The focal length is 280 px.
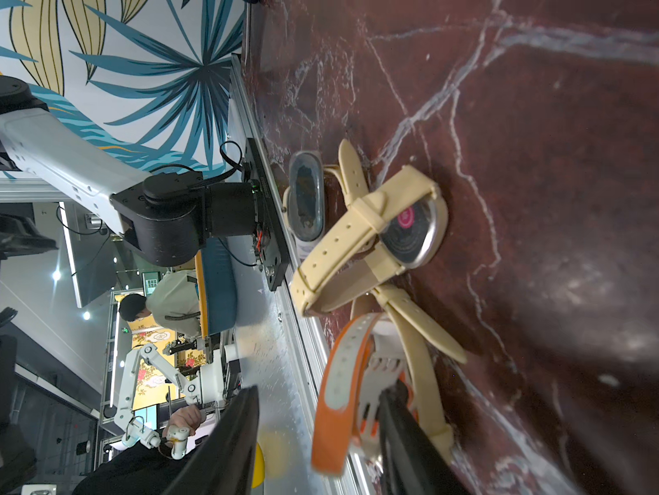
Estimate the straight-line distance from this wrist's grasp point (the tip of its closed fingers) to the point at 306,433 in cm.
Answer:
22.5

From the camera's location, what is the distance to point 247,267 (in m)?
0.495

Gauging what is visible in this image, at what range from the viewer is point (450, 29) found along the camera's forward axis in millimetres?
103

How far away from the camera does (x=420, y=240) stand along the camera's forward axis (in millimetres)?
116

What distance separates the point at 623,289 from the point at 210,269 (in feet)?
2.142

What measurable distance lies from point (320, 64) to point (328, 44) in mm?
14

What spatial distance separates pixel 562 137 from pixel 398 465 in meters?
0.093

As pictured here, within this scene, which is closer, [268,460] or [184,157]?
[268,460]

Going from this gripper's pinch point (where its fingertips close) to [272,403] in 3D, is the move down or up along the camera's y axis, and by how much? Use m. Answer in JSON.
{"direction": "down", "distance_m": 0.163}

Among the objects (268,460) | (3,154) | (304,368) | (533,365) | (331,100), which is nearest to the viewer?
(533,365)

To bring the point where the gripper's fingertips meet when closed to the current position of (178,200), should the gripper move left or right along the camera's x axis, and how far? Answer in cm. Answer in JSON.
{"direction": "left", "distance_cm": 14.6}

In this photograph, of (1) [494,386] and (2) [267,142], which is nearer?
(1) [494,386]

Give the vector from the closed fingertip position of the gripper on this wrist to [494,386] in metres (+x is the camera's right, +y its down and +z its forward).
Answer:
(0.062, -0.004, 0.005)

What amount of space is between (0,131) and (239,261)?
35.1cm

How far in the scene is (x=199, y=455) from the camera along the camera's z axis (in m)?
0.066

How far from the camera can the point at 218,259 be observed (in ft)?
2.138

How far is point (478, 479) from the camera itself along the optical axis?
0.364ft

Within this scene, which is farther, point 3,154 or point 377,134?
point 3,154

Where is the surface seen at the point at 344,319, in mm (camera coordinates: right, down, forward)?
(9, 46, 197)

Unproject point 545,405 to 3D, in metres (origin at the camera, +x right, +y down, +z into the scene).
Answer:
(0.064, 0.044, 0.087)

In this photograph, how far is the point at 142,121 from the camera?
1.694 ft

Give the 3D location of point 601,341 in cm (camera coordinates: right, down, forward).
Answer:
(6.8, 2.2, 7.5)

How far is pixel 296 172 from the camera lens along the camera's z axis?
0.154 meters

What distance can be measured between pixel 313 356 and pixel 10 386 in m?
0.205

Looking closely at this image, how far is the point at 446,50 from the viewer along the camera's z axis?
0.345 feet

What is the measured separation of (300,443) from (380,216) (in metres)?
0.283

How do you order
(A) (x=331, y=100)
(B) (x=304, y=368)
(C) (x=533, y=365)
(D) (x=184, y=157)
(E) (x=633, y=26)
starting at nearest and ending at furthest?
(E) (x=633, y=26)
(C) (x=533, y=365)
(A) (x=331, y=100)
(B) (x=304, y=368)
(D) (x=184, y=157)
